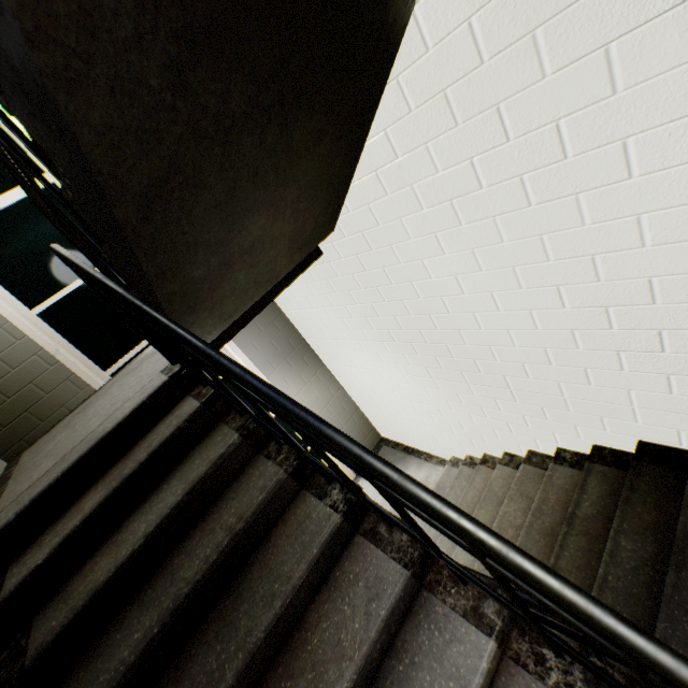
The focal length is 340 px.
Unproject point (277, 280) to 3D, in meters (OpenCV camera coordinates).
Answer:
(-0.48, -0.47, 2.51)

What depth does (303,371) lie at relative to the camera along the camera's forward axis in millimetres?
4891

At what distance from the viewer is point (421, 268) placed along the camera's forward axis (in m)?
2.51

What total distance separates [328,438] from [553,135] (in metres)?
1.58

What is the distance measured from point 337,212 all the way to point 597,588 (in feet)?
9.33

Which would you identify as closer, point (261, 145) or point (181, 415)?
point (261, 145)

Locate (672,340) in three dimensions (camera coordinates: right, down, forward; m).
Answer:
(1.69, -0.02, 1.77)

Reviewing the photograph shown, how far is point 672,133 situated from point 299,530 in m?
2.18

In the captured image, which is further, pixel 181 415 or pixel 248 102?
pixel 181 415

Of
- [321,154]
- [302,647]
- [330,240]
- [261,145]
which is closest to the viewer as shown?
[261,145]

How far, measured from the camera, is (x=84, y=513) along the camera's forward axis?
1753 millimetres

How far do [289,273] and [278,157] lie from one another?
1.54 m

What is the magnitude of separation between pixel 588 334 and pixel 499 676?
174 cm

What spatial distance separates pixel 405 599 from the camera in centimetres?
141

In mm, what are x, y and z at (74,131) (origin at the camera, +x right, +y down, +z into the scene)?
(-563, -444, 719)

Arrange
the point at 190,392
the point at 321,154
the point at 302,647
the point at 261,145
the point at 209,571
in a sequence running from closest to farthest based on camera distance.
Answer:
the point at 261,145
the point at 302,647
the point at 209,571
the point at 321,154
the point at 190,392

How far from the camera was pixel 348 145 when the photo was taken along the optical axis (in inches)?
74.4

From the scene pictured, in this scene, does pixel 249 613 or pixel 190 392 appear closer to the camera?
pixel 249 613

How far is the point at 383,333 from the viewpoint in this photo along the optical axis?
11.4 feet

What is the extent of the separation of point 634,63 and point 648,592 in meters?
2.45

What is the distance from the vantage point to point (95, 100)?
0.71 metres

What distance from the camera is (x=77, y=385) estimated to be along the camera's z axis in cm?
337

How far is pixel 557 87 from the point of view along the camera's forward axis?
1.36 metres
